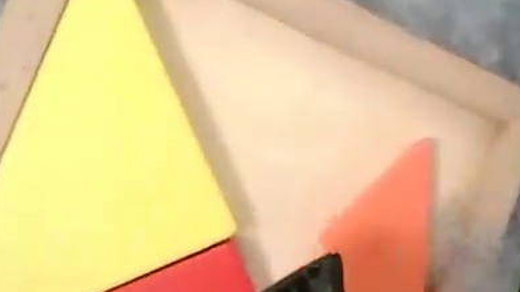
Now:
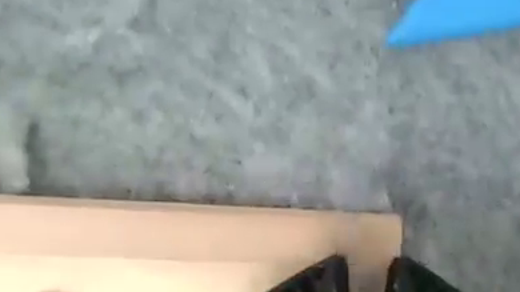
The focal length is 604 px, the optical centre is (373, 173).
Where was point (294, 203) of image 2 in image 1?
[420, 35]
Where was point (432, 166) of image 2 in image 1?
out of view
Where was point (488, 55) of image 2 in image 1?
out of view
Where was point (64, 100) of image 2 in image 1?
out of view
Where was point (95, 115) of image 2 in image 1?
out of view
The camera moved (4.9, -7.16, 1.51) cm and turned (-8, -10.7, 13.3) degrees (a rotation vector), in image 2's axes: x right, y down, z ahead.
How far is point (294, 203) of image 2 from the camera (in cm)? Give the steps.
In image 1: (420, 35)
Lens distortion: small
Without the rotation = (420, 35) rotated by (8, 10.7, -13.3) degrees = (494, -84)
Disparity in y = -84 - 203 = -287 px
Pixels from centre = -84 - 173 = -257 px
Depth = (focal length · move down - pixels from centre · move ahead) / disparity = (604 · (-7.16) - (-257) · 1.51) / (-287) = (-4324.64 - (-388.07)) / (-287) = -3936.57 / (-287) = 13.7 cm
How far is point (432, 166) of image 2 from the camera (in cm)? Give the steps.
In image 1: out of view, so can't triangulate
Depth by eye ≈ 14.0 cm
